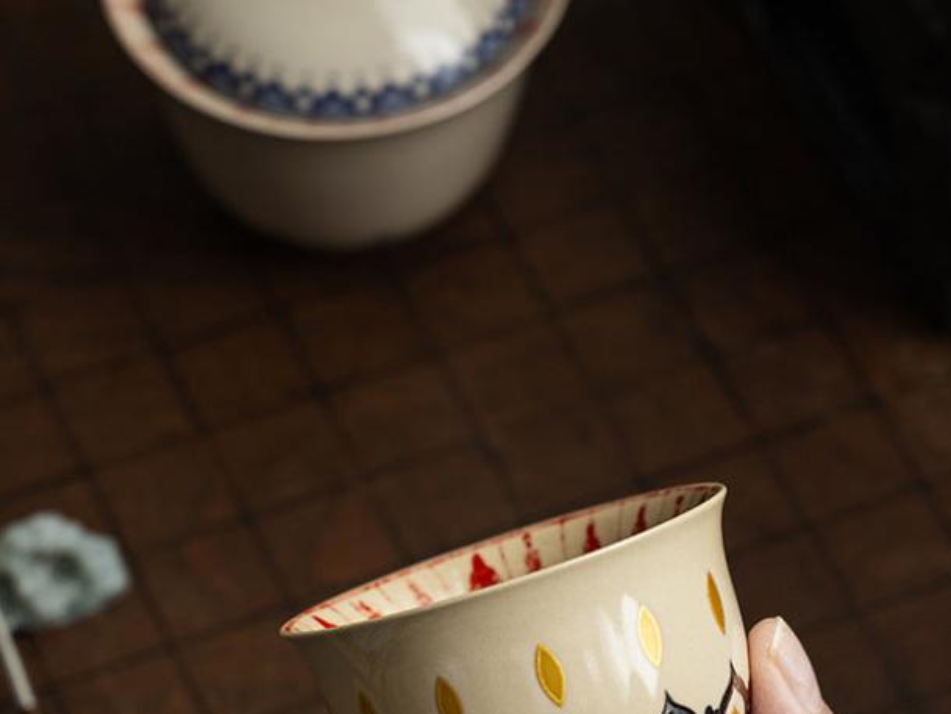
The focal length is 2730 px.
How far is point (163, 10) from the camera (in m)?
0.654
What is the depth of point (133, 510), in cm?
67.0
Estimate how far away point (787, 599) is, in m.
0.656
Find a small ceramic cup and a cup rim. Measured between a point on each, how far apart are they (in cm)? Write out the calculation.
Small ceramic cup: pixel (544, 694), depth ≈ 46.0 cm
Cup rim: pixel (512, 581), depth ≈ 44.7 cm
Gap across the image ≈ 1.9 cm
Depth gap = 46.0 − 44.7 = 1.3 cm
Total distance = √(gap across the image² + depth gap²) = √(1.9² + 1.3²) = 2.3 cm
